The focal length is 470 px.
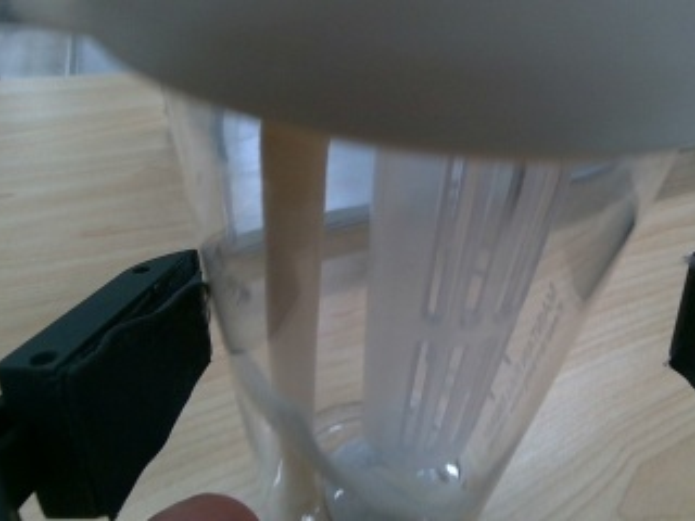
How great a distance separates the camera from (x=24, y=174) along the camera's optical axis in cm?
30.6

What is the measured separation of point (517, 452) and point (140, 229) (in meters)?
0.221

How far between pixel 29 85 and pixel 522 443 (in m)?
0.457

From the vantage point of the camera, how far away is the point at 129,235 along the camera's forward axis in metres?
0.263

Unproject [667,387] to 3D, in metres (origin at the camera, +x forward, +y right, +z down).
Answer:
(0.194, 0.141, 0.056)

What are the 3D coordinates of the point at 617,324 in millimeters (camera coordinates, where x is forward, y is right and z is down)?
(222, 134, 32)

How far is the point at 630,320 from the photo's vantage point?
225 millimetres

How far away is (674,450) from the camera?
172 millimetres

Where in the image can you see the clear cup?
(409, 326)

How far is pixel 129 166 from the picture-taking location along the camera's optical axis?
0.318 m

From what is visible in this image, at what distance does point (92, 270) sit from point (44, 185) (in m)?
0.095

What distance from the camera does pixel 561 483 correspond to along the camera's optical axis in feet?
0.533

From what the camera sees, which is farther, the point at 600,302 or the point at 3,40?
the point at 3,40

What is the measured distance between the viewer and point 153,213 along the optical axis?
0.279 meters

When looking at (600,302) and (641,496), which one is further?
(600,302)

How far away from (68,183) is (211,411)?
196 mm

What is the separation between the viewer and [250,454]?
170mm

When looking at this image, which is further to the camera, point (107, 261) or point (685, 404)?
point (107, 261)
